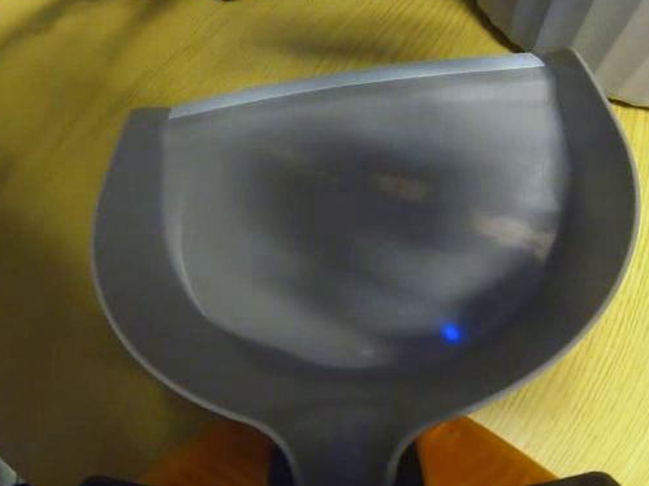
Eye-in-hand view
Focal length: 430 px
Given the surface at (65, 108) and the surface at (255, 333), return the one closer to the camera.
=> the surface at (255, 333)
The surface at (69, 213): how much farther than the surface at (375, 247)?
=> 4.4 cm
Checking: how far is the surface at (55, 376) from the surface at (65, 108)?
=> 18.8 cm
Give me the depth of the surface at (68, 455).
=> 16.3 cm
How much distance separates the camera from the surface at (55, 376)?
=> 17.6 cm
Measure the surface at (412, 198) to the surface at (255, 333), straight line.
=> 8.5 cm
